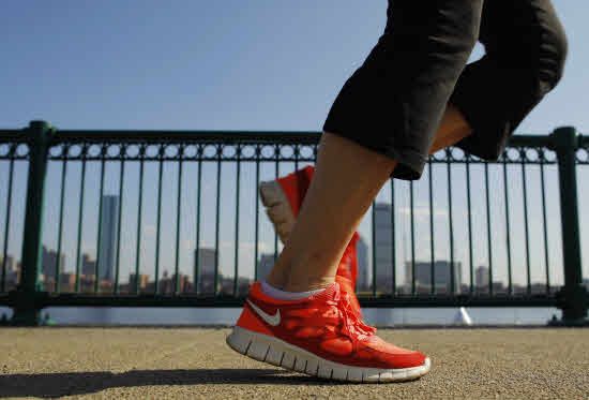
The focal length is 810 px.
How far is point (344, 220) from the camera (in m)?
1.763
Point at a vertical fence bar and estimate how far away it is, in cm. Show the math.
Location: (33, 224)
Endpoints: (25, 323), (40, 121)
Size in the image = √((40 - 25)² + (323 - 121)²) = 203 px
True size ≈ 109.0 cm
Depth = focal length · true size / size in the image = 810 · 109.0 / 203 = 434.9 cm
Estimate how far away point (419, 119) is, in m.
1.693
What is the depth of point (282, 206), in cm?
256.3
